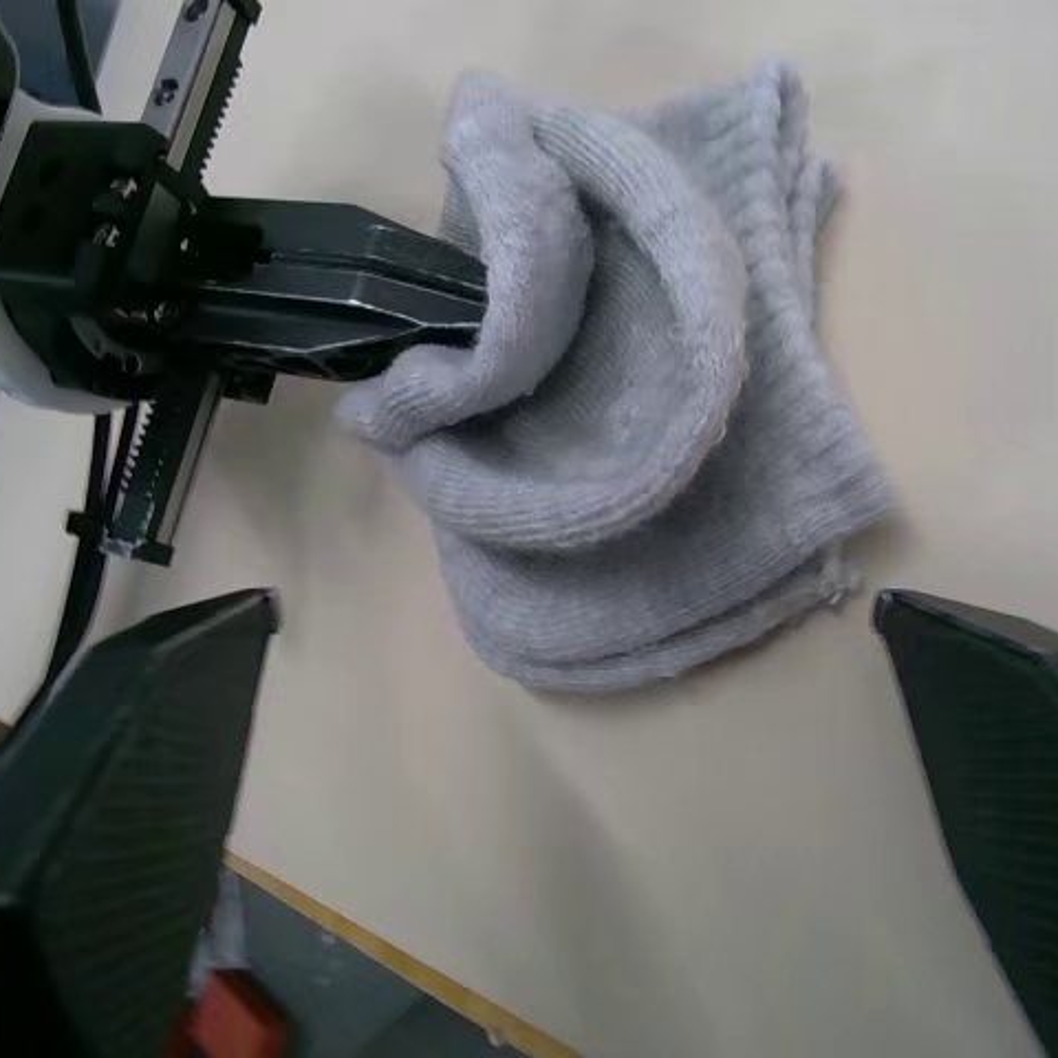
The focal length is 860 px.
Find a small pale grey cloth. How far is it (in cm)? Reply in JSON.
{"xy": [644, 474], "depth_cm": 11.4}
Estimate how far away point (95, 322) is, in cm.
16.5
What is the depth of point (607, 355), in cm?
13.6
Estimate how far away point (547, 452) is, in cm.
14.0
